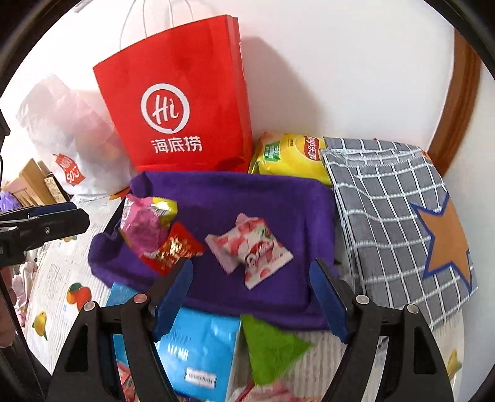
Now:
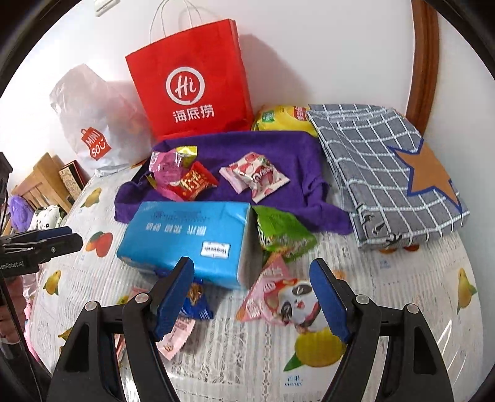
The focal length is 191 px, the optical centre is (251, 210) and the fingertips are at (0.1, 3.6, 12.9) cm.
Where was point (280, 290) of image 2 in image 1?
out of view
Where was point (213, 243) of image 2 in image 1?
[198, 371]
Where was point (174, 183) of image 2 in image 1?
[149, 254]
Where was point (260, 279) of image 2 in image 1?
[248, 398]
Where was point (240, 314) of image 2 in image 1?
out of view
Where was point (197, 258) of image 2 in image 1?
[181, 383]
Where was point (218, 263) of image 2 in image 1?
[204, 392]
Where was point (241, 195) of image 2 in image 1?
[231, 278]
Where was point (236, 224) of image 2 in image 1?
[223, 352]
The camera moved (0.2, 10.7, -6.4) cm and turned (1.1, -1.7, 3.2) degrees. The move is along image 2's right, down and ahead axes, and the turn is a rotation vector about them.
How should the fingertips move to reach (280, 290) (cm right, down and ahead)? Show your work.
In image 1: out of view, so can't triangulate
Estimated depth ≈ 14.5 cm
Right of the camera ≈ 2.4 cm
Down from the camera ≈ 6.6 cm
Offset = (right, down, depth) − fingertips = (2.4, 6.6, 14.5) − (0.1, 3.6, 12.9) = (2.3, 3.0, 1.6) cm
Between the fingers? no
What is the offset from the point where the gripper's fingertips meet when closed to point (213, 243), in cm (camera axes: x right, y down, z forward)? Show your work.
In image 1: (198, 371)
Lens distortion: too large to triangulate
Estimated depth ≈ 17.5 cm
Right of the camera = (x − centre x) × depth ÷ focal length = (213 − 251) × 17.5 ÷ 191 = -3.5 cm
Down from the camera = (y − centre y) × depth ÷ focal length = (243 − 210) × 17.5 ÷ 191 = 3.0 cm
Offset = (right, down, depth) − fingertips = (-3.5, 3.0, 17.5) − (0.1, 3.6, 12.9) = (-3.6, -0.6, 4.6) cm
Between the fingers? no
